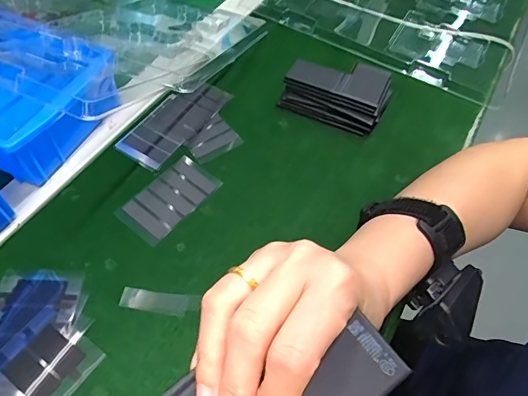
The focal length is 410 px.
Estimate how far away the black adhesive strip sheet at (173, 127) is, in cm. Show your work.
Edges: (134, 160), (216, 87)
Actual size ~ 11.1 cm
Size in pixels = sqrt((216 - 134)**2 + (160 - 87)**2) = 110 px
Depth = focal length * actual size / size in pixels = 410 * 11.1 / 110 = 41.4 cm
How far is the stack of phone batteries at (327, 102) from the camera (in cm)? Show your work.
Edges: (286, 73), (386, 107)
Actual size ~ 10.9 cm
Size in pixels = sqrt((386 - 286)**2 + (107 - 73)**2) = 106 px
Depth = focal length * actual size / size in pixels = 410 * 10.9 / 106 = 42.2 cm
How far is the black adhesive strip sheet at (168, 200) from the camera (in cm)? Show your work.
Edges: (132, 230), (201, 168)
Actual size ~ 8.3 cm
Size in pixels = sqrt((201 - 132)**2 + (230 - 168)**2) = 93 px
Depth = focal length * actual size / size in pixels = 410 * 8.3 / 93 = 36.6 cm
